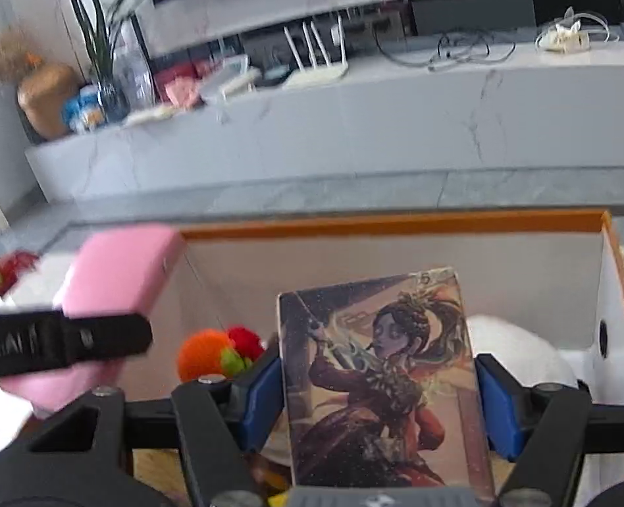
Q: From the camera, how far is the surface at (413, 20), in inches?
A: Roughly 55.5 inches from the viewpoint.
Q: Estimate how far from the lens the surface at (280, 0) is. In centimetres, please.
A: That's 149.7 centimetres.
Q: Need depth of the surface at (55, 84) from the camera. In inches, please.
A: 73.9 inches from the camera.
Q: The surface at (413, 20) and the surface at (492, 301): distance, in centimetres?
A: I'd say 137.0 centimetres.
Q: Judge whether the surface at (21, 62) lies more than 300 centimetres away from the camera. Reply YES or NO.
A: NO
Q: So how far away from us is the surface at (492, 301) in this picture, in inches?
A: 11.3 inches.
